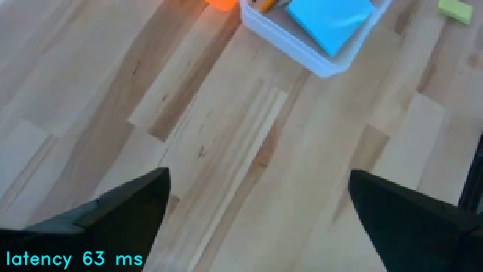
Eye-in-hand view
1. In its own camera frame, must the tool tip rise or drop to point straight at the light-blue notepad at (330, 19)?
Up, as the camera sees it.
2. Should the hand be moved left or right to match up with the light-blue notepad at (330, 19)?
It's right for the light-blue notepad at (330, 19).
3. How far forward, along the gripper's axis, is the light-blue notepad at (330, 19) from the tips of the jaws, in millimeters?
Approximately 206 mm.
